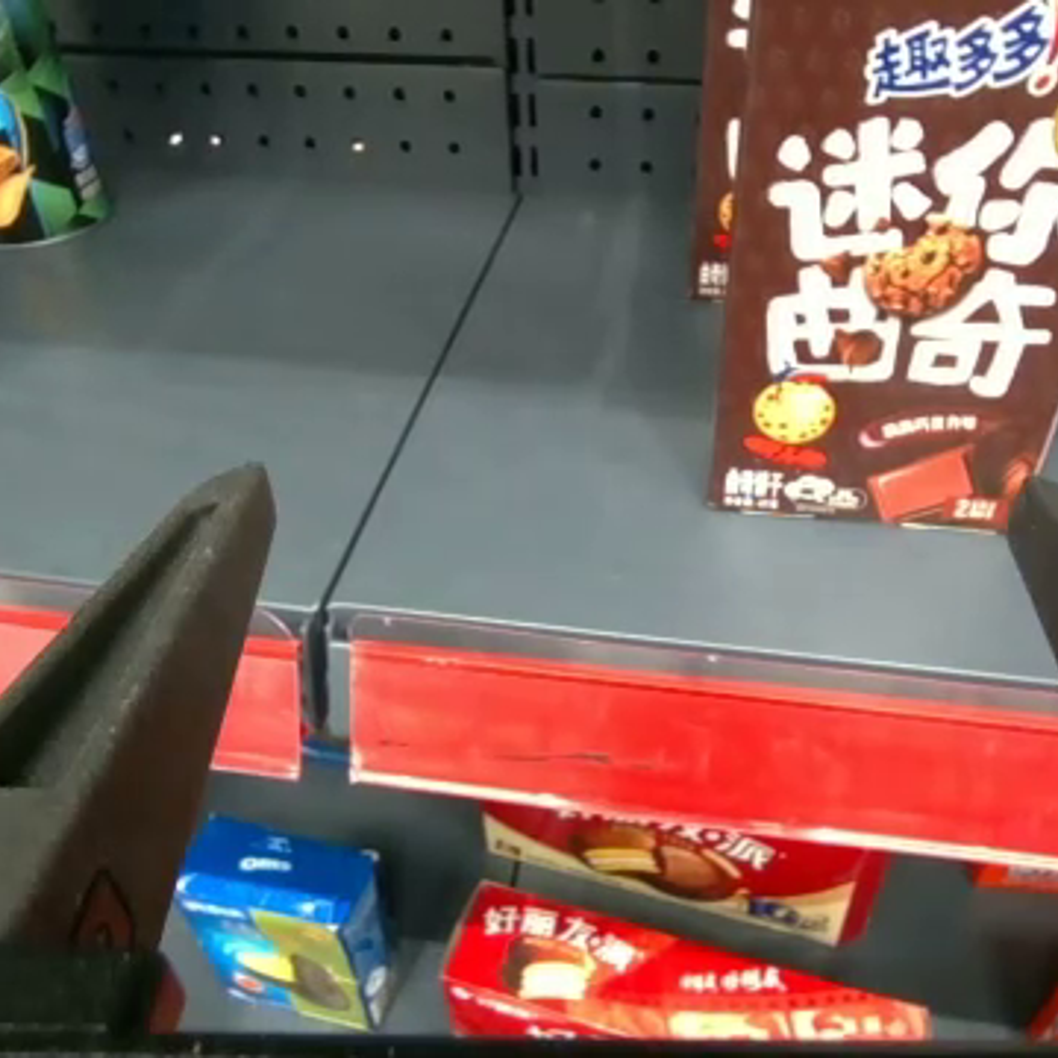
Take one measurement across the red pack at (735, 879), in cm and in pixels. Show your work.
True size ≈ 24.2 cm
Edges: (490, 843), (871, 900)
Size in pixels = √((871 − 490)² + (900 − 843)²) = 385 px
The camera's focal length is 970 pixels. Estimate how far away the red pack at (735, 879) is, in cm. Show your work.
Distance = focal length × true size ÷ size in pixels = 970 × 24.2 ÷ 385 = 61.0 cm
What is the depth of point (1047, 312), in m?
0.23
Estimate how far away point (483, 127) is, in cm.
45.4
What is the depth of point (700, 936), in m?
0.61
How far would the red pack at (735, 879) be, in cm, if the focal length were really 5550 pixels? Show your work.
Distance = focal length × true size ÷ size in pixels = 5550 × 24.2 ÷ 385 = 348.9 cm
